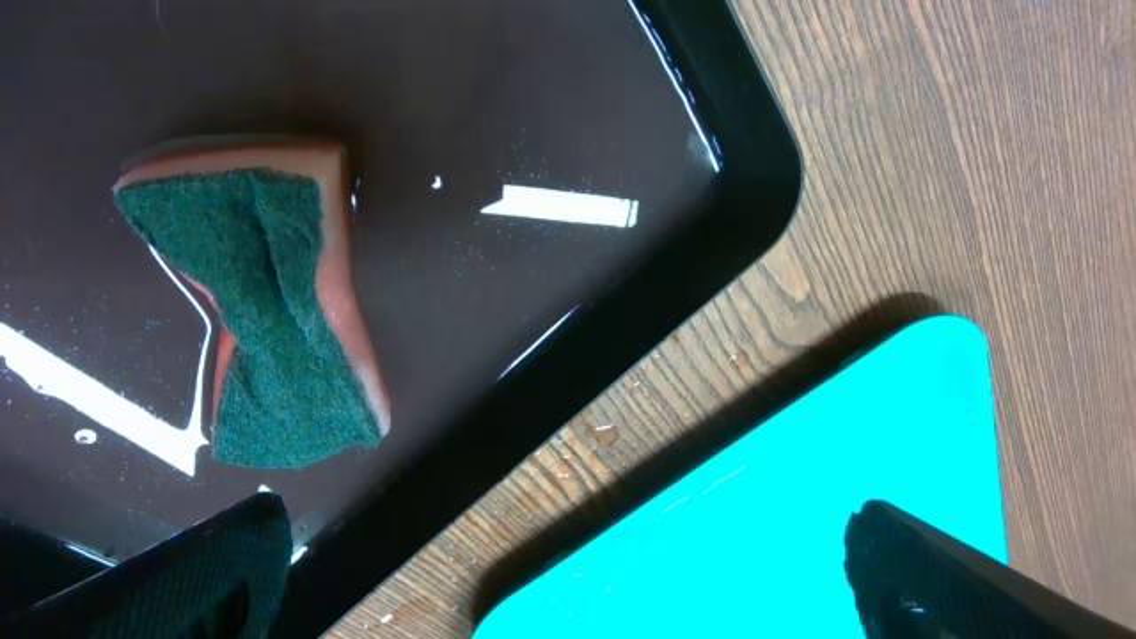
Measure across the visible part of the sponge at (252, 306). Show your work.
Real size ≈ 9.3 cm
Endpoints: (225, 148), (281, 468)
Apparent size = √((281 − 225)² + (468 − 148)²) = 325 px
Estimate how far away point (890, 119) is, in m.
0.236
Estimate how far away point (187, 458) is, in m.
0.192
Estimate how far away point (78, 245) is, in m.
0.157
